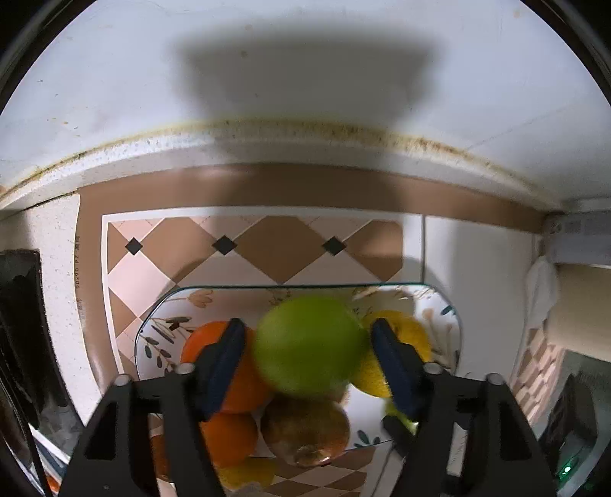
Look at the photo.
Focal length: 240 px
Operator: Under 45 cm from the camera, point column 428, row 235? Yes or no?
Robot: yes
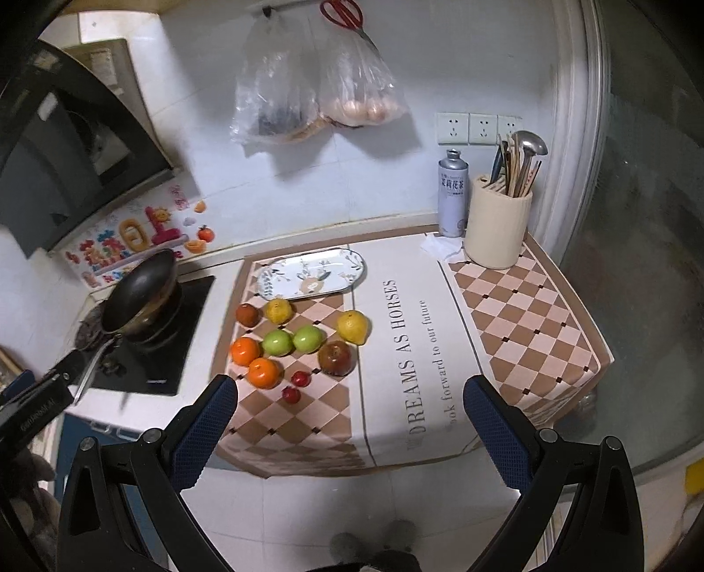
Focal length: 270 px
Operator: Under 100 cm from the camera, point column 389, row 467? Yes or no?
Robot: yes
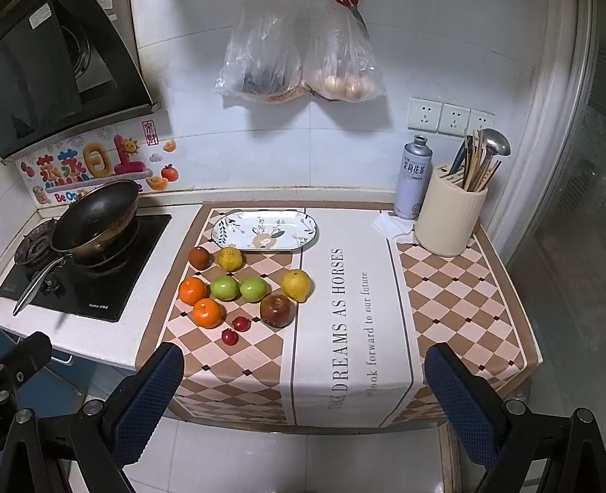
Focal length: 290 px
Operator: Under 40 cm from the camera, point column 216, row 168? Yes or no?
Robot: no
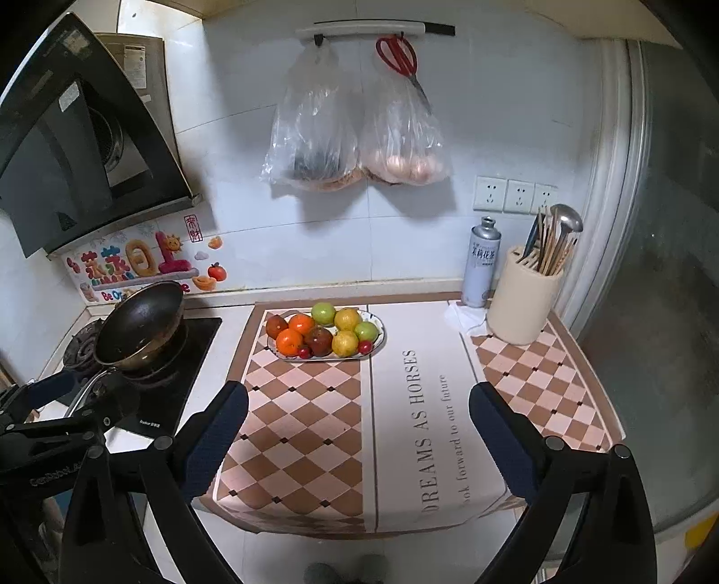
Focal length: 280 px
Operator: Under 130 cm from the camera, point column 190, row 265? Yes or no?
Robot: yes
